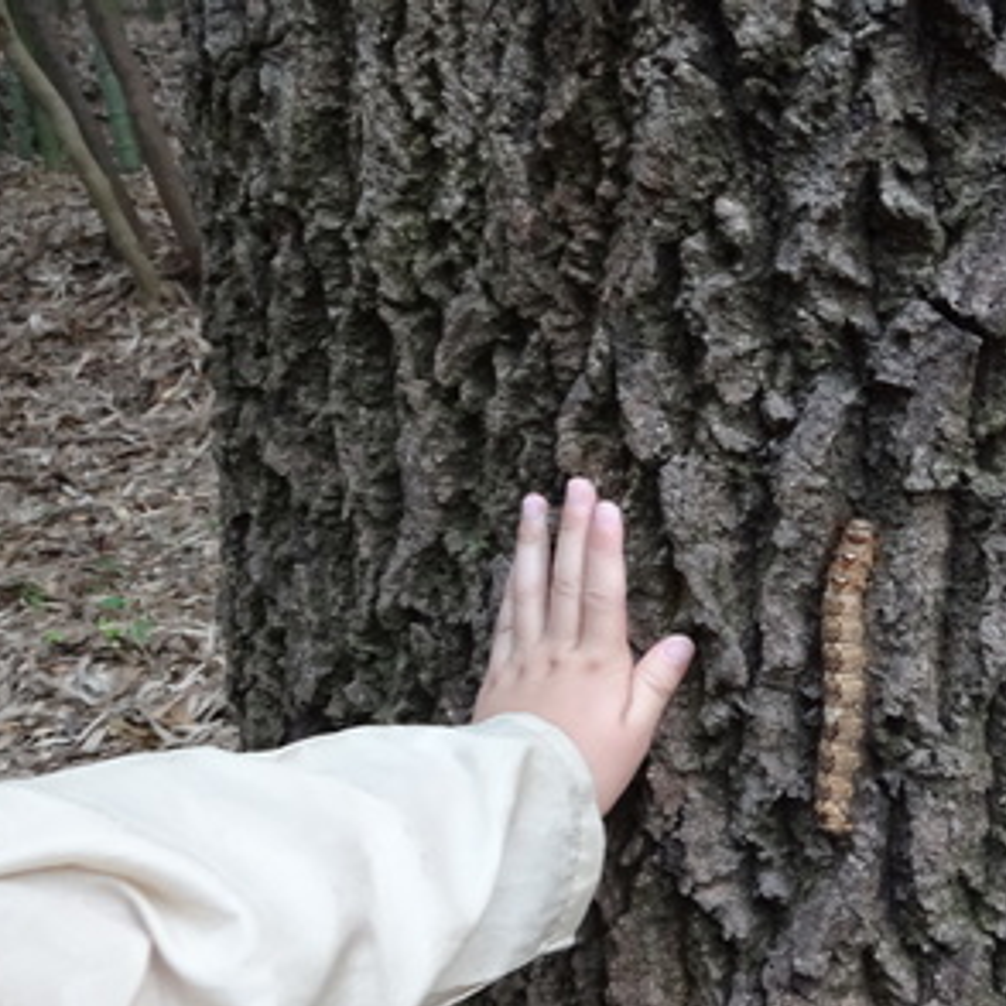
What's the z-distance of the brown caterpillar from the camera? 73.8 cm.
how big is the brown caterpillar lengthwise 10.8 cm.
width of the brown caterpillar? 1.3 cm.
